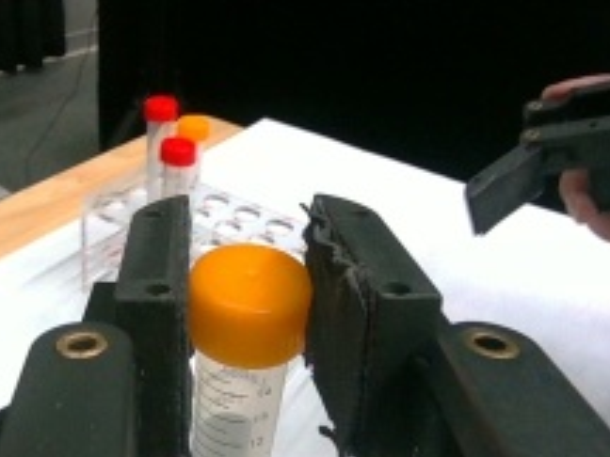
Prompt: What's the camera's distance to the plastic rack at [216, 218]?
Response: 394 mm

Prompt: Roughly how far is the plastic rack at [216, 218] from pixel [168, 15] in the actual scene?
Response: 1146 mm

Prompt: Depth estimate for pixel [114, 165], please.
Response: 620 mm

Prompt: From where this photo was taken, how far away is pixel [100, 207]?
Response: 379 mm

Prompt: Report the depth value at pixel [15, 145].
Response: 1914 mm

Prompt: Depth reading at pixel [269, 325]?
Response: 87 mm

